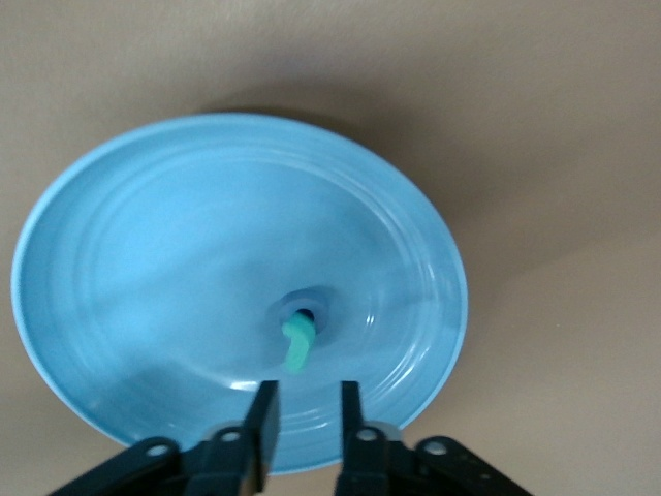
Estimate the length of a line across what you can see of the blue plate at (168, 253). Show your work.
Real size ≈ 18.7 cm
Edge pixels: (18, 245), (464, 331)
Size in pixels = √((464 - 18)² + (331 - 245)²) = 454 px
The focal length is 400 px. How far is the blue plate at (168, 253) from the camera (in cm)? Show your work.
Depth = focal length · real size / size in pixels = 400 · 18.7 / 454 = 16.5 cm
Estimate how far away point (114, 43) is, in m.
0.146
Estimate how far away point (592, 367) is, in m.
0.239
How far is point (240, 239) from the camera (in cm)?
17.8
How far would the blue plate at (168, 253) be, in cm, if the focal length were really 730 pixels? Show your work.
Depth = focal length · real size / size in pixels = 730 · 18.7 / 454 = 30.1 cm
